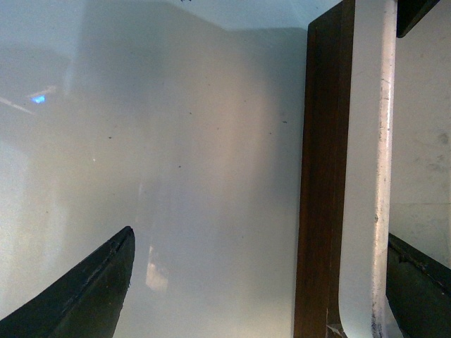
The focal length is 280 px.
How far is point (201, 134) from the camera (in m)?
0.239
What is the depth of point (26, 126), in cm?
18.0
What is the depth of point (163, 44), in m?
0.229
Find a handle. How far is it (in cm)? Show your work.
Pixel: (366, 177)
Opposite edges: (347, 168), (390, 169)
Apparent size = sqrt((390 - 347)**2 + (169 - 168)**2) = 43 px
Physical size ~ 1.3 cm
Distance from the camera = focal length * physical size / apparent size = 280 * 1.3 / 43 = 8.5 cm
